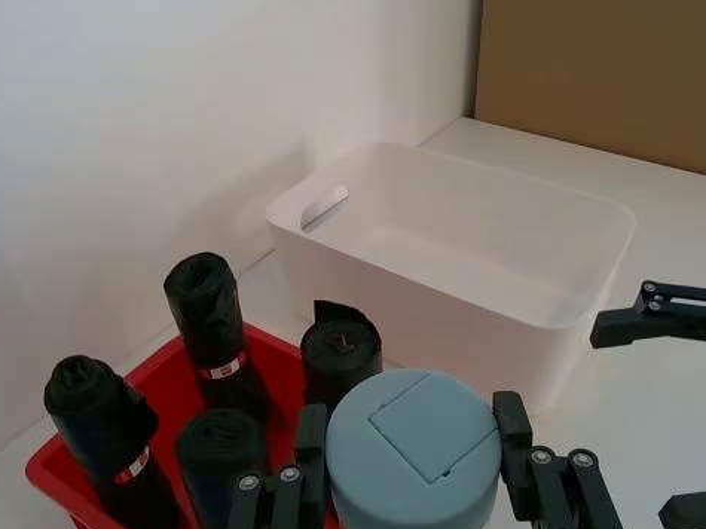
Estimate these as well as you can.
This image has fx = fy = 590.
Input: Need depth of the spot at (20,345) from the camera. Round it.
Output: roughly 0.47 meters
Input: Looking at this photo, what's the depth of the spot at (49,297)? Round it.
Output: roughly 0.48 meters
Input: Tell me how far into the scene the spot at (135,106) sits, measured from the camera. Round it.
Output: roughly 0.48 meters
